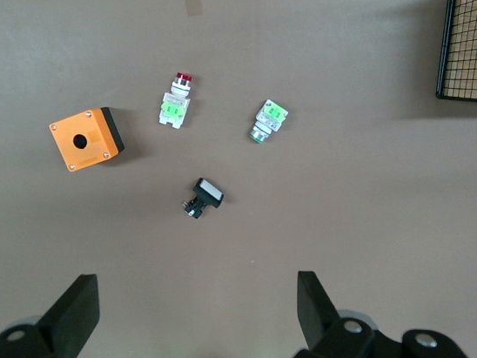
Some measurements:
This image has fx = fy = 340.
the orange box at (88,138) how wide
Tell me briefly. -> Somewhere near 86 mm.
